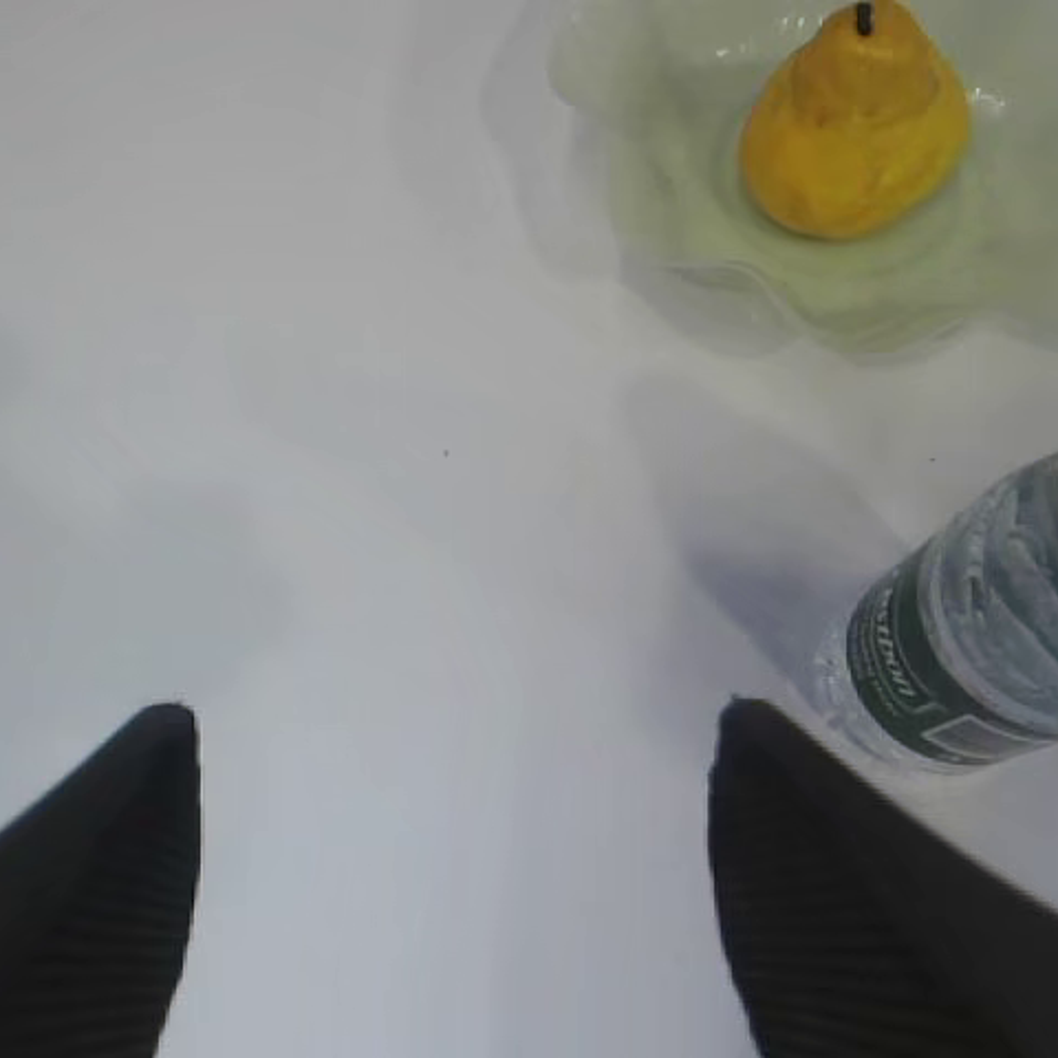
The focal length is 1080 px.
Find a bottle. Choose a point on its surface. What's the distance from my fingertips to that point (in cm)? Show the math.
Where the fingertips would meet: at (456, 780), depth ≈ 12.0 cm
Bottle: at (990, 651), depth ≈ 24.6 cm
Forward = object depth − fingertip depth = 24.6 − 12.0 = 12.6 cm
Right of the fingertips ≈ 12.2 cm
Down from the fingertips ≈ 0.3 cm
Total distance = √(forward² + right² + down²) = √(12.6² + 12.2² + 0.3²) = 17.5 cm
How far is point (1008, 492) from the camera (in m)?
0.24
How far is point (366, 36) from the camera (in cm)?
45.2
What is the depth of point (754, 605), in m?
0.35
